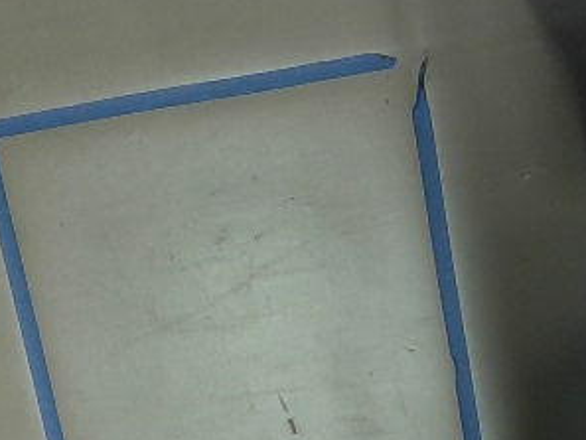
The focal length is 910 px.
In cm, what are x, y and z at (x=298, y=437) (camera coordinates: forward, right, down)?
(52.4, 0.3, 12.5)

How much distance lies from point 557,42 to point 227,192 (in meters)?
0.20

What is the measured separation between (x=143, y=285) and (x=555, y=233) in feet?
0.76

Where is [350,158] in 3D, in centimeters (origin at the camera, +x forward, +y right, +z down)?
(50.4, 3.2, -3.3)

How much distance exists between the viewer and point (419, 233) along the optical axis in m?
0.50

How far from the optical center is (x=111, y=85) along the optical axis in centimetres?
52.1

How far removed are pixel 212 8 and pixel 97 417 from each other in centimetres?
24.1

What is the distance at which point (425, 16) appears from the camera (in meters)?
0.49

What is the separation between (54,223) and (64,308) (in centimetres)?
4.8

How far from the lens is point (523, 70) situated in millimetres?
484

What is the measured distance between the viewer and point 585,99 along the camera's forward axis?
0.48m

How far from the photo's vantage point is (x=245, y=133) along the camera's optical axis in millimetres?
512

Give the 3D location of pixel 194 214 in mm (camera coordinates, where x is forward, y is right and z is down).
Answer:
(521, -54, -3)

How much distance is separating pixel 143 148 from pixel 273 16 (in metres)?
0.10

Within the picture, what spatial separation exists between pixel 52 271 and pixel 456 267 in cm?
22.8

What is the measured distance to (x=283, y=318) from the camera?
51.9 centimetres

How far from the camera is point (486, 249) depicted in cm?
49.6

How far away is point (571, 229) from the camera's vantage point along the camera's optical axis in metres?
0.49
